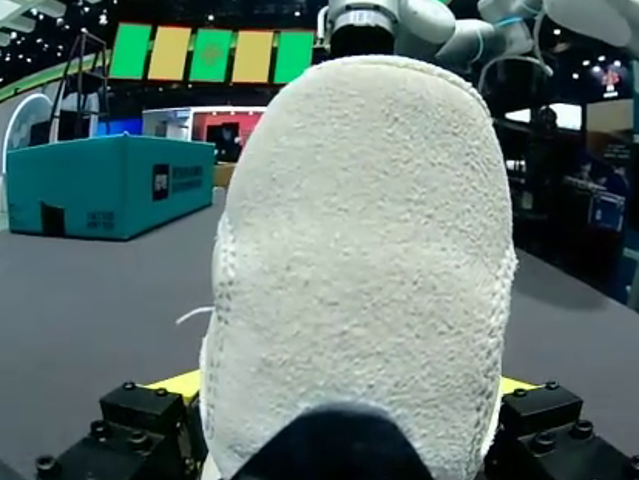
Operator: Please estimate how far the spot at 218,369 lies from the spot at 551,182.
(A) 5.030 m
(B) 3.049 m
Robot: (B) 3.049 m
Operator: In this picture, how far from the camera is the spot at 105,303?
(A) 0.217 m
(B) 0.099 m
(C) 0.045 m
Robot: (A) 0.217 m
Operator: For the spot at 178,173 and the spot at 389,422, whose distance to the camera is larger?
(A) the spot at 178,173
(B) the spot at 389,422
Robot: (A) the spot at 178,173
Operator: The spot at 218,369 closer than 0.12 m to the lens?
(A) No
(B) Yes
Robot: (B) Yes
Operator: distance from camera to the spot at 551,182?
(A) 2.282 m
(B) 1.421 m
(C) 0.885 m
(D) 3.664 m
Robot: (A) 2.282 m
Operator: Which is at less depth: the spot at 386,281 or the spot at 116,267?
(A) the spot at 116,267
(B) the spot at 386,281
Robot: (B) the spot at 386,281
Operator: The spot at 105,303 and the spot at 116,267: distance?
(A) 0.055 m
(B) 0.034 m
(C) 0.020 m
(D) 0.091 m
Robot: (D) 0.091 m
